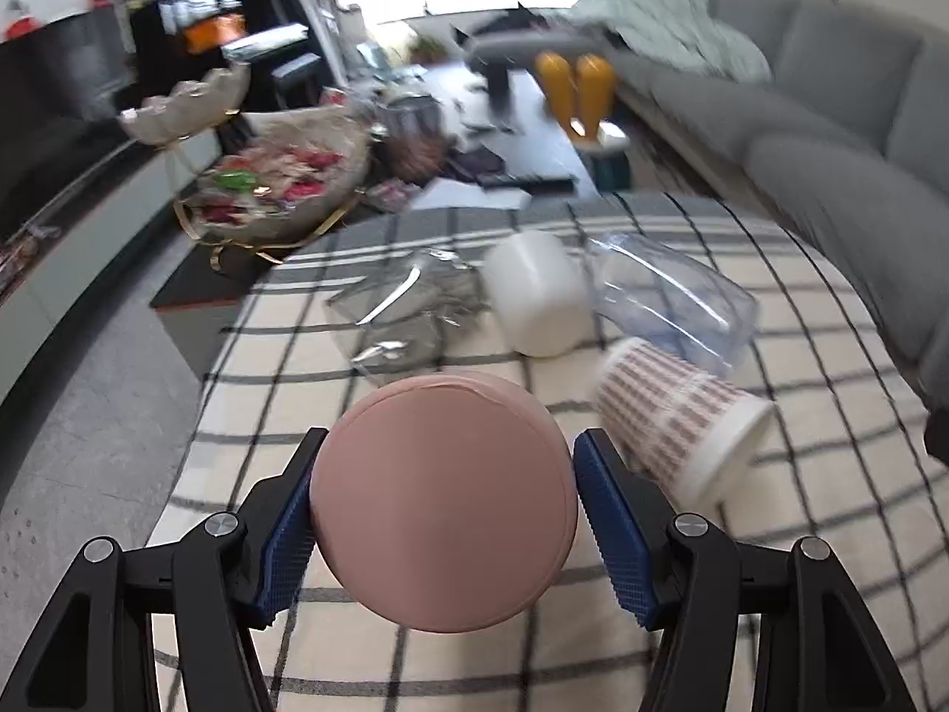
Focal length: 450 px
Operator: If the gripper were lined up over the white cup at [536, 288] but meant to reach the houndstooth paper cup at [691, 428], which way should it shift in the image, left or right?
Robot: right
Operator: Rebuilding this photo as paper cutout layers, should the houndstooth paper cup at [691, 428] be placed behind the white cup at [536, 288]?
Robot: no
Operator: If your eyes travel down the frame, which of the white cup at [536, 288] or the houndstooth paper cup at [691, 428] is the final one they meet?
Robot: the houndstooth paper cup
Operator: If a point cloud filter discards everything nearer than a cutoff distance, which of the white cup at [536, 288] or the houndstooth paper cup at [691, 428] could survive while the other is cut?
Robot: the white cup
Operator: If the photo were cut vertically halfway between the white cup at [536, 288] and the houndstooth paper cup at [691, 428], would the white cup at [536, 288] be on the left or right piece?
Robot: left
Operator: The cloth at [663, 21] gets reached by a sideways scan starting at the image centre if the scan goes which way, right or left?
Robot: right
